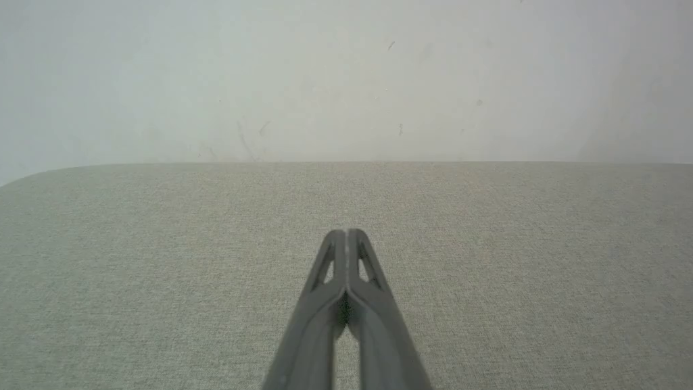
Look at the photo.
### For this image, is the camera closer to the surface at (535, 85) or not, when compared with the surface at (618, 323)? True or false?
false

### Taking the surface at (206, 213) as the closer one, how much farther is the surface at (82, 28)? Use cm. Just the number.
15.6

### Please give distance of the surface at (241, 267) from the surface at (535, 85). Use cm. Just the number.
52.7

### From where the camera is, is the surface at (241, 267) the more distant one compared to the surface at (174, 63)? True or false?
false

### distance from camera to the surface at (346, 109)? Use cm. Just the number.
54.4

